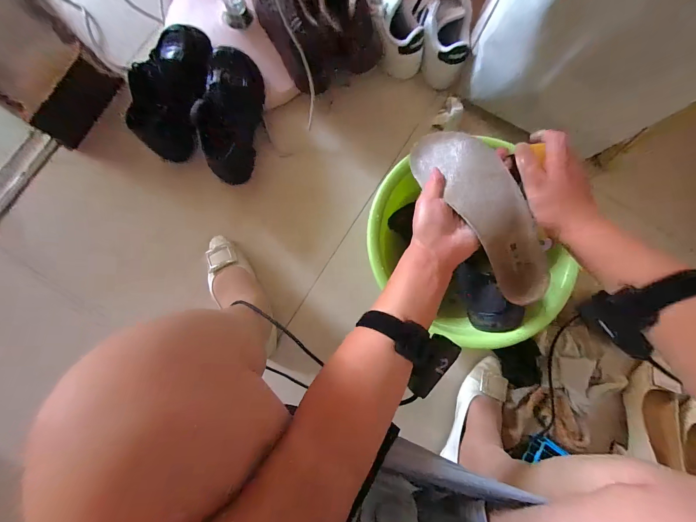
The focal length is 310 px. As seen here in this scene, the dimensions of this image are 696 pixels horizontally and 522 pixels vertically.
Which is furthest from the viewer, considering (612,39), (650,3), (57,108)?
(57,108)

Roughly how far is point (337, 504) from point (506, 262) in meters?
0.298

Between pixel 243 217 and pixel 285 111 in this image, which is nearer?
pixel 285 111

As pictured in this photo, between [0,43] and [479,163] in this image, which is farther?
[0,43]

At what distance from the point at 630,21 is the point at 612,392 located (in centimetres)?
66.5

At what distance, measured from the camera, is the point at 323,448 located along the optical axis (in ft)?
0.793

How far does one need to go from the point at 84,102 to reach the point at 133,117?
143 millimetres

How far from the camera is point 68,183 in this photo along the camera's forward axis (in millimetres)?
694

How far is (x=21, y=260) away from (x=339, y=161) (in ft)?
2.176

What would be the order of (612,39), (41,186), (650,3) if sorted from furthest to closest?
(41,186), (612,39), (650,3)

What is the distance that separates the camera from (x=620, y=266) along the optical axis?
0.951 ft

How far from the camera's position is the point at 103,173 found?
28.79 inches

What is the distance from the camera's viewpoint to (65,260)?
2.323 ft

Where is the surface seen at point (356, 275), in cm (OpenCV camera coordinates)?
(1.7, 3.1, 64.7)

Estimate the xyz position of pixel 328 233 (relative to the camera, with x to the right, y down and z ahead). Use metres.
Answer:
(-0.041, -0.058, 0.646)

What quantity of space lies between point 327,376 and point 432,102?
65.2cm

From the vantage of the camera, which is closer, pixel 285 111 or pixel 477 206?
pixel 477 206

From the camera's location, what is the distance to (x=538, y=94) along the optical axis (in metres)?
0.555

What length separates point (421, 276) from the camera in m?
0.330

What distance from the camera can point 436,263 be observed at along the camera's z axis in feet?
1.107

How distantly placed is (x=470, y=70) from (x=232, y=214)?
0.609m

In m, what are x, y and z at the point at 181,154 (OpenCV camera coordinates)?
(-0.356, -0.229, 0.659)

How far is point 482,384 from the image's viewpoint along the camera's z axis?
1.946 ft
